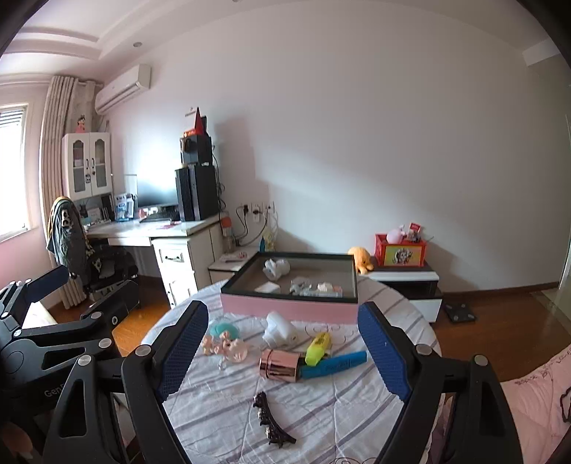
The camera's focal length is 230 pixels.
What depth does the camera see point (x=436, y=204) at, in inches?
53.8
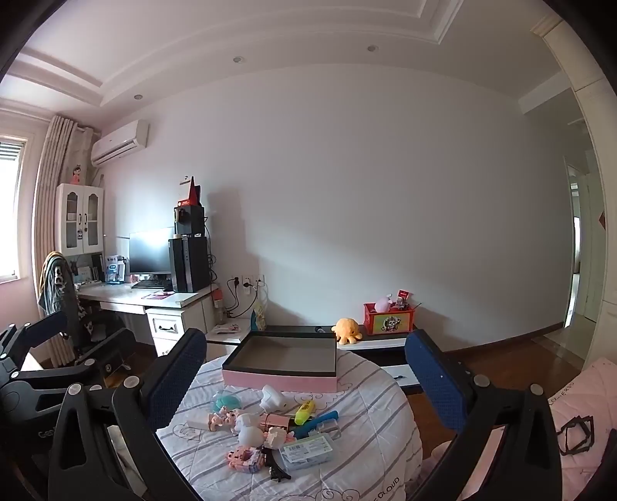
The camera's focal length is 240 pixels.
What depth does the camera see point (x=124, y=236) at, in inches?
70.9
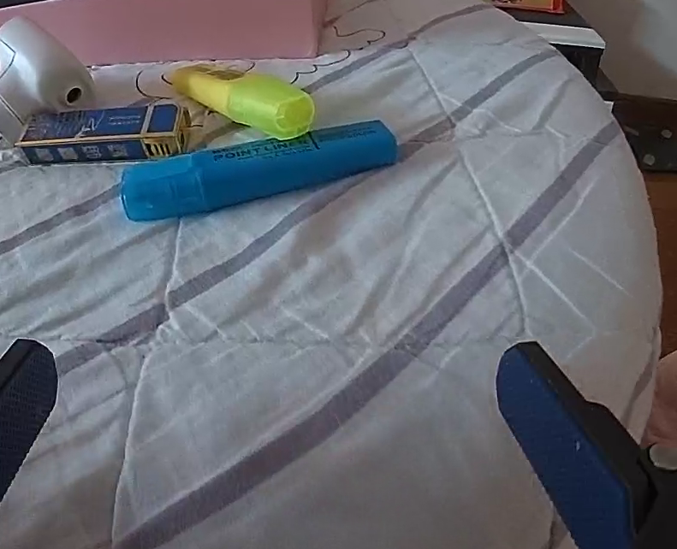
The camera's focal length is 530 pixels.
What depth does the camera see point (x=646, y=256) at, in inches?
6.5
